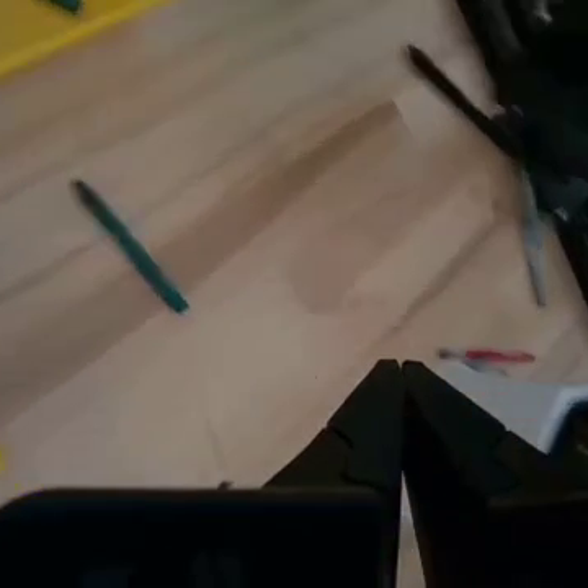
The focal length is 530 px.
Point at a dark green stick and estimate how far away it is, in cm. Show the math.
Position in the image: (133, 247)
Edges: (74, 179), (184, 312)
Size in the image = sqrt((184 - 74)**2 + (312 - 179)**2) = 173 px
Real size ~ 9.0 cm
Distance = focal length * real size / size in the image = 530 * 9.0 / 173 = 27.6 cm
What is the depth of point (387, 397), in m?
0.086
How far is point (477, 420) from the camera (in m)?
0.078
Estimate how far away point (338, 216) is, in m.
0.372
